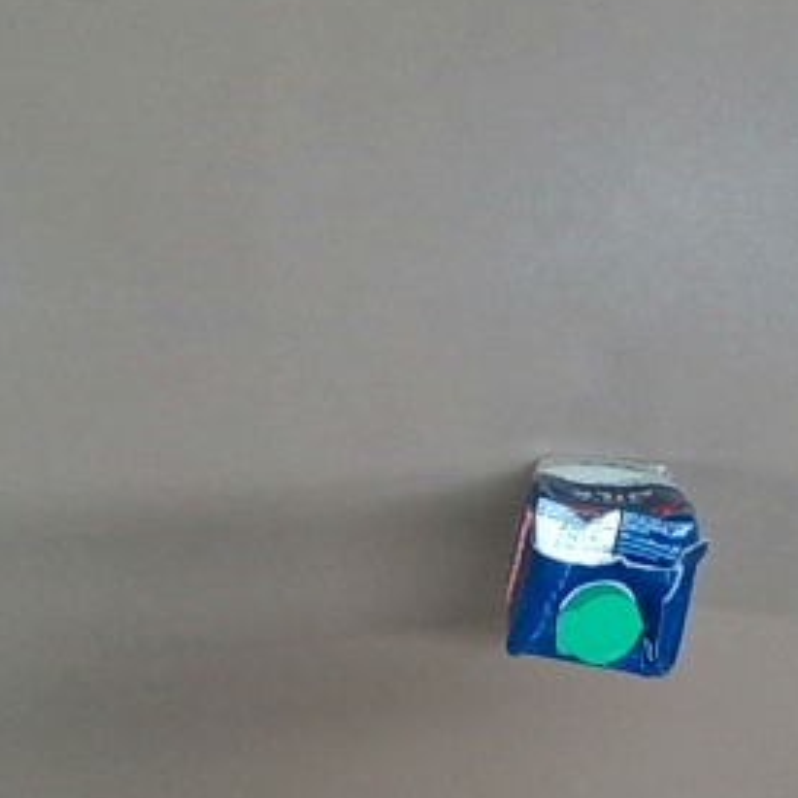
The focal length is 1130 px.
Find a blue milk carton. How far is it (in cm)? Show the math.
Pixel: (610, 546)
Edges: (515, 547), (690, 577)
Span in the image = √((690 - 515)² + (577 - 547)²) = 178 px
Physical span ≈ 7.3 cm
Distance = focal length · physical span / span in the image = 1130 · 7.3 / 178 = 46.3 cm
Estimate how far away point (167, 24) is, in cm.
59.1
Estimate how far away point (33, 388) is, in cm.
62.1
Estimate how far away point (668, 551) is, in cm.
45.8
